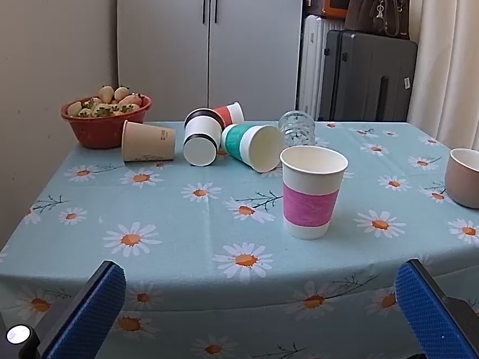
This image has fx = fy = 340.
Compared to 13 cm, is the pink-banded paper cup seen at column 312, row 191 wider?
No.
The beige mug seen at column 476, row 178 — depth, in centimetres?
42.6
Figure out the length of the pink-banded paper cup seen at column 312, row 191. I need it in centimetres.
10.8
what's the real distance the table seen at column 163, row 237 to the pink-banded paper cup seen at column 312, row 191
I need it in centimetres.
17.6
